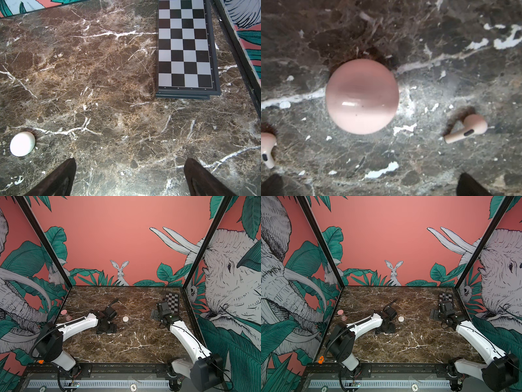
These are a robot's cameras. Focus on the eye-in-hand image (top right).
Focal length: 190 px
depth diff the spot at pixel (461,60) - the spot at pixel (273,48) - 0.026 m
front-most of the case near (362,95), the spot at pixel (384,190) - The case near (362,95)
the spot at pixel (502,176) observed depth - 0.196 m
true distance the case near (362,95) to the spot at pixel (478,69) - 0.089 m
the spot at pixel (478,69) depth from viewpoint - 0.144 m
